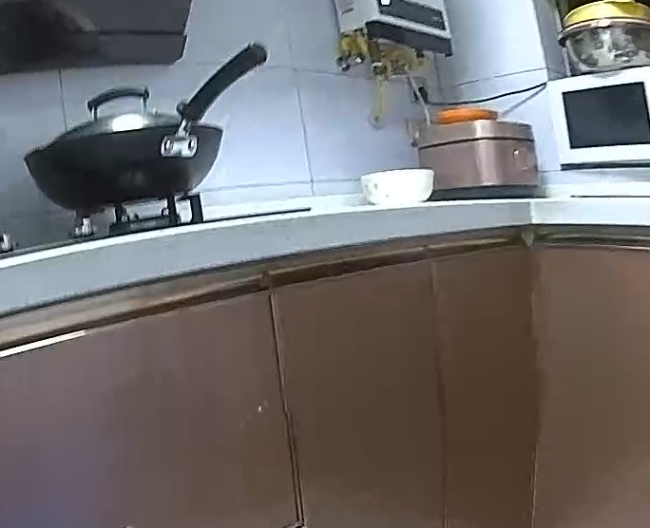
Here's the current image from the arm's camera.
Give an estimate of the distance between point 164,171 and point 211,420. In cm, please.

39.4

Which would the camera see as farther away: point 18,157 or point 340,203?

point 340,203

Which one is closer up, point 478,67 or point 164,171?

point 164,171

